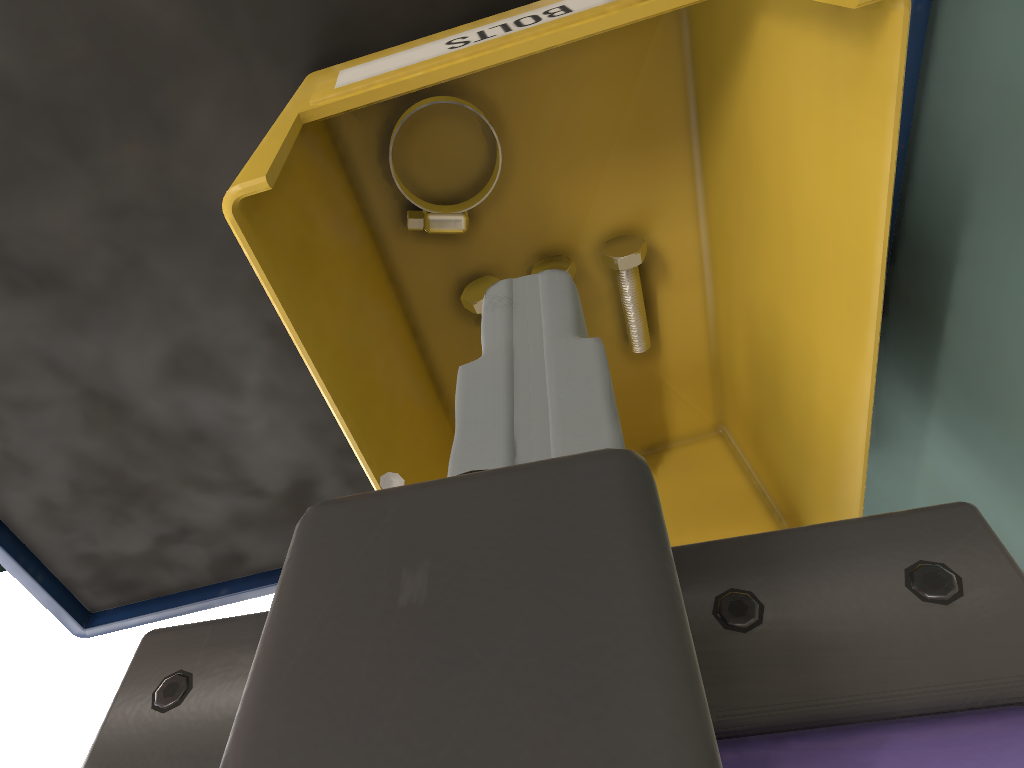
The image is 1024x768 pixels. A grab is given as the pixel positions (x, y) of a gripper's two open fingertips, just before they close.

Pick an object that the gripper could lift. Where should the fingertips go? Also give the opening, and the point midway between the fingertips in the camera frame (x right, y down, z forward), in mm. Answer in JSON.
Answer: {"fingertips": [[610, 200], [624, 291]], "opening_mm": 44, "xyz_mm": [46, -59, 292]}

